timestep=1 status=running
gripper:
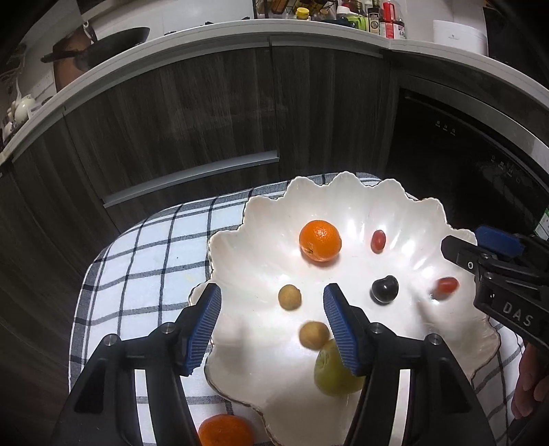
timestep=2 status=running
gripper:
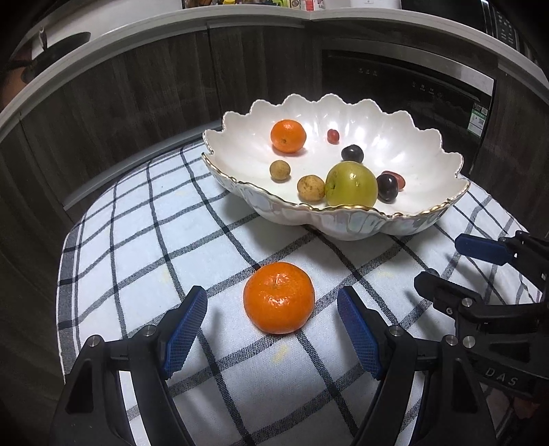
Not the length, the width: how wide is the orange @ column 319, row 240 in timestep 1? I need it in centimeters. approx. 4.5 centimetres
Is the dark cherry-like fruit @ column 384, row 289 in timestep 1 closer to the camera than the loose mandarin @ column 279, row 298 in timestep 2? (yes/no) no
